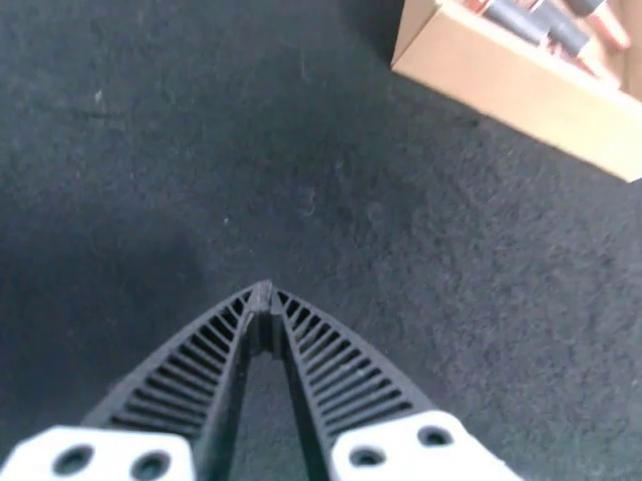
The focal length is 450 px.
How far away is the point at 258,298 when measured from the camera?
11.9 cm

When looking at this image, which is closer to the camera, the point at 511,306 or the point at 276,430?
the point at 276,430

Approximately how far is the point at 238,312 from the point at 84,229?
0.212 ft

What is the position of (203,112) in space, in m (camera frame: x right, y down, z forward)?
(-0.045, -0.049, 0.173)

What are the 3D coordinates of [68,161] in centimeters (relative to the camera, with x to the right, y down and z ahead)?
(-8.4, -2.6, 15.1)

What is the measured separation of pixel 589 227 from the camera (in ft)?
0.704

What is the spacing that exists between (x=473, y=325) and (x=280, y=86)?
0.124m

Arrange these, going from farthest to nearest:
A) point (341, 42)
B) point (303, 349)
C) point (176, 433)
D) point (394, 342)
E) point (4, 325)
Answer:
point (341, 42) → point (394, 342) → point (4, 325) → point (303, 349) → point (176, 433)

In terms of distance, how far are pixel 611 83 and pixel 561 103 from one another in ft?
0.258

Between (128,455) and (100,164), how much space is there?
113 millimetres

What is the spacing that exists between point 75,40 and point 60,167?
5.2cm

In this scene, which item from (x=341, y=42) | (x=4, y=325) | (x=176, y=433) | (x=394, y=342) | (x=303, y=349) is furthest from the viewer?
(x=341, y=42)

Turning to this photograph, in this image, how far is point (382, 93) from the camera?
203mm

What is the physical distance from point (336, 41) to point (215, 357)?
15.9 cm

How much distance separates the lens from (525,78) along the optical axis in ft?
0.644

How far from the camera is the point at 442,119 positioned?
0.209 meters

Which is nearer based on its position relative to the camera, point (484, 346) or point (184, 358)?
point (184, 358)

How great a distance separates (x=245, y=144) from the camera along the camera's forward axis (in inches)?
6.84

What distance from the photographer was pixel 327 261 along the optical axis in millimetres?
169

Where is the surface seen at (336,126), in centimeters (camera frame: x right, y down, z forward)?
(0.6, -4.8, 19.0)

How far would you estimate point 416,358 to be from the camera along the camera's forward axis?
0.167m

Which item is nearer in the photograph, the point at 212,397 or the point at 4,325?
the point at 212,397

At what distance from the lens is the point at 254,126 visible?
0.177m
